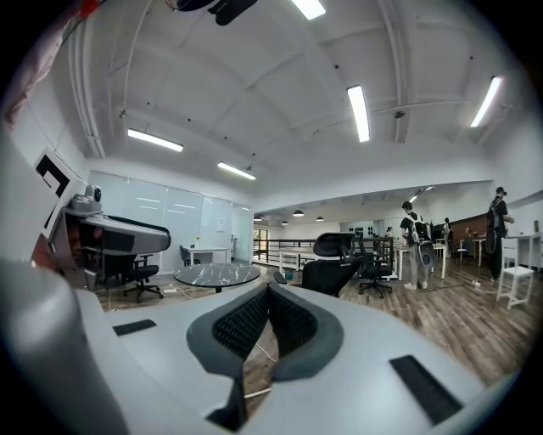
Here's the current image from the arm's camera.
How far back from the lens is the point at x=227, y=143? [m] 3.14 m.
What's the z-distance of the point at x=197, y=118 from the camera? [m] 2.26 m.
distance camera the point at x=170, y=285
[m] 1.98 m.
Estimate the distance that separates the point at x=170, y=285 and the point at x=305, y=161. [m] 4.88 m.
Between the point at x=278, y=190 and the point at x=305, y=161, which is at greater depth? The point at x=278, y=190.
